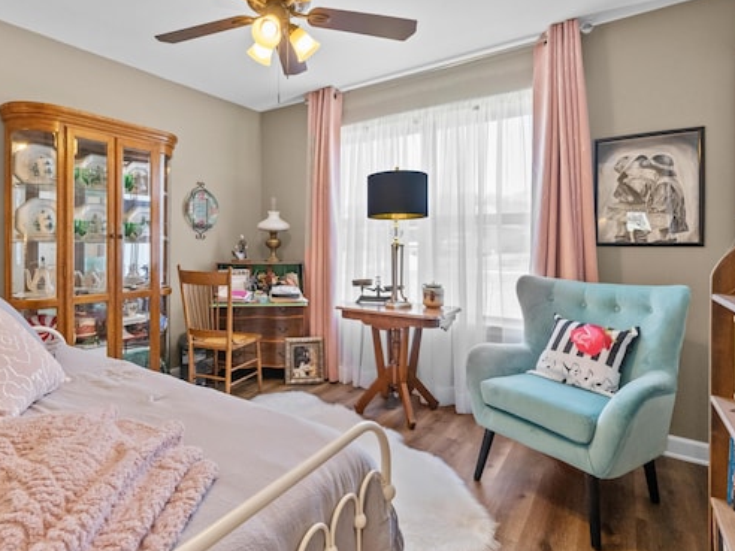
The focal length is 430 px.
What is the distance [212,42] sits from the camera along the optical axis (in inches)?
106

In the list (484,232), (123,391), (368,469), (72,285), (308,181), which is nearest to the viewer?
(368,469)

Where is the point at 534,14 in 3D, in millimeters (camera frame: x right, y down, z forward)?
(942, -1504, 2568)

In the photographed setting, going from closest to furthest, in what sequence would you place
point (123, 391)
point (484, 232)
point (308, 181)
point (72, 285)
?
point (123, 391) → point (72, 285) → point (484, 232) → point (308, 181)

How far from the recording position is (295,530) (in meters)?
0.81

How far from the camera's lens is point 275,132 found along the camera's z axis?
4.07m

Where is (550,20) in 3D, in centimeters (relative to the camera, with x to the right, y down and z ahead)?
(106, -151, 264)

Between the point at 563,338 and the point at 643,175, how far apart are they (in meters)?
1.10

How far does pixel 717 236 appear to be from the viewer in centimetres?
246

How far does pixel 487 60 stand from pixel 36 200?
3077 millimetres

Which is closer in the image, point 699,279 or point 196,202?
point 699,279

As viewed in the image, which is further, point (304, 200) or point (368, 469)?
point (304, 200)

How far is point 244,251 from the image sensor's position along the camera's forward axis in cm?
385

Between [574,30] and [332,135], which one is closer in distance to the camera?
[574,30]

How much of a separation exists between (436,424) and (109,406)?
2.18 m

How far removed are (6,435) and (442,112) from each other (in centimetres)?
312

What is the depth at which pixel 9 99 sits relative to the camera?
239 cm

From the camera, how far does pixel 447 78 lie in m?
3.21

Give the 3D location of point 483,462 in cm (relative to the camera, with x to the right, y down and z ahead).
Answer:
(56, 93, 218)

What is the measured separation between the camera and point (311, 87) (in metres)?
3.53

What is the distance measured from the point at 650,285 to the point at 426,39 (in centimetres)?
197

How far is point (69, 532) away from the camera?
607mm

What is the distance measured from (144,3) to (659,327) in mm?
3103
